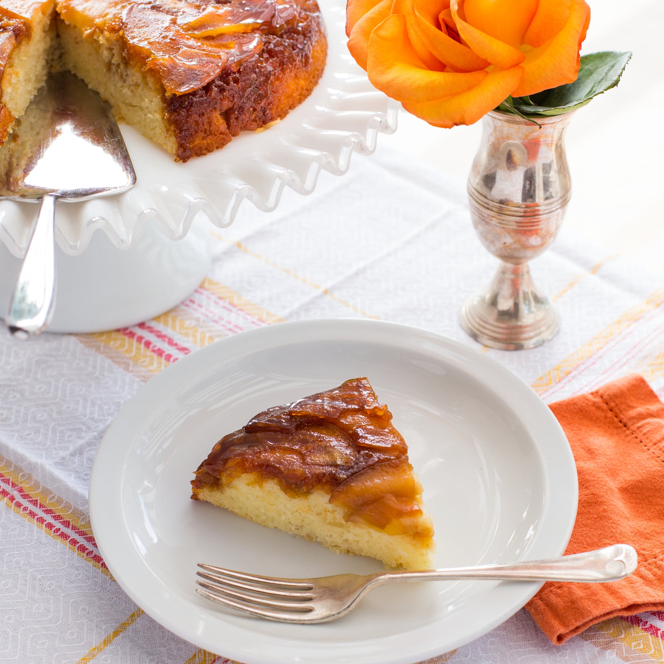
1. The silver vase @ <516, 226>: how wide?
1.6 inches.
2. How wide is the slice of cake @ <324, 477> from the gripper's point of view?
2.8 inches.
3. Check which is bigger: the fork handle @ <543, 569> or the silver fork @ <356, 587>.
The silver fork.
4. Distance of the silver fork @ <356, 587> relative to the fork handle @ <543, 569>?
2.9 inches.
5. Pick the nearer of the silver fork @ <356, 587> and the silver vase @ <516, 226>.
The silver fork.
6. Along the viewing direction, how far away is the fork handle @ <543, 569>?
18.5 inches.
